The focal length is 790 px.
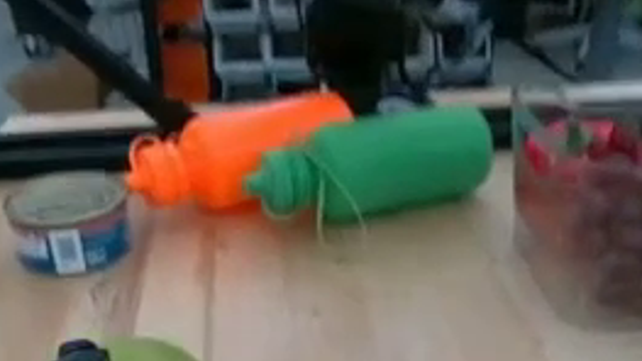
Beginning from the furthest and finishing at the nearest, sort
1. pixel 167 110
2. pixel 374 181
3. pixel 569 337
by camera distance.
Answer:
pixel 167 110, pixel 374 181, pixel 569 337

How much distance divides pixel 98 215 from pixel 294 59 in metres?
1.689

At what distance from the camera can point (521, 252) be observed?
1.813 feet

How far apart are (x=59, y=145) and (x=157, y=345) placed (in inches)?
17.02

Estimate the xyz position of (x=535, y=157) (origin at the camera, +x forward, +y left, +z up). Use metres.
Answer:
(0.514, -0.138, 0.014)

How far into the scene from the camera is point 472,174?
2.030 feet

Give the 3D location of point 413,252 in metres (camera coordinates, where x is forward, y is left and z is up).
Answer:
(0.559, -0.065, -0.052)

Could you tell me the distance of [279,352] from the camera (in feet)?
1.484

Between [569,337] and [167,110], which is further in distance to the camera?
[167,110]

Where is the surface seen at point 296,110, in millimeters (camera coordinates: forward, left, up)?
(638, 20, 54)

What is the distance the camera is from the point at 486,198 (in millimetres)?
636

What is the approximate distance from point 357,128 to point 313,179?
0.053 metres

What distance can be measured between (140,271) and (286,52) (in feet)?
5.659

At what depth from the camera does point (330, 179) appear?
0.578 metres

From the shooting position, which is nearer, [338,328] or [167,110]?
[338,328]

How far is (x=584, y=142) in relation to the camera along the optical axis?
50.8cm

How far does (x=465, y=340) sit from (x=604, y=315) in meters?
0.085

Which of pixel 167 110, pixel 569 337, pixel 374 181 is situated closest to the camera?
pixel 569 337

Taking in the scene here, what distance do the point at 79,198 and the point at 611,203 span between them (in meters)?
0.354

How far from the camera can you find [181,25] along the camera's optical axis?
2.812 metres

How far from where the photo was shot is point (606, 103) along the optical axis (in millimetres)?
767

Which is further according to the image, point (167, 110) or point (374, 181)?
point (167, 110)

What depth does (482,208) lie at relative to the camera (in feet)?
2.028
